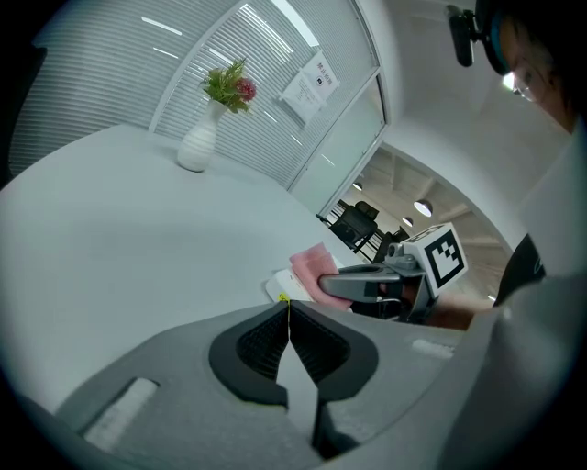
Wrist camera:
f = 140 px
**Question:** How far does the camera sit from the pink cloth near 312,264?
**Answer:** 196 mm

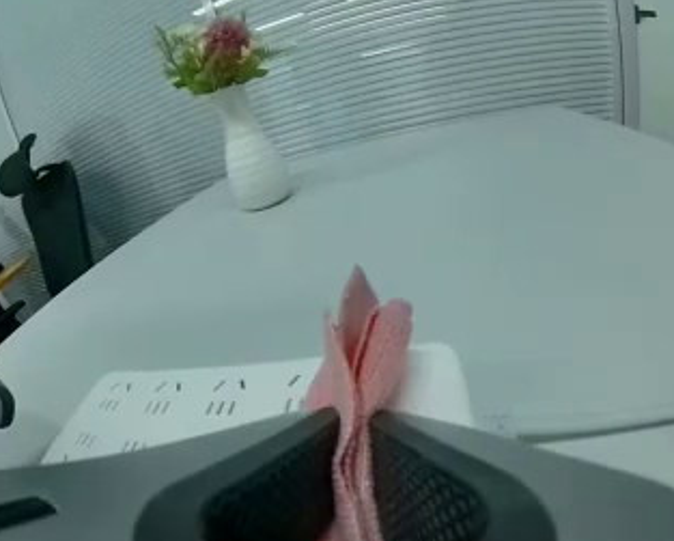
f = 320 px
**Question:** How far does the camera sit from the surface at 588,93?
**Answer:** 700 mm

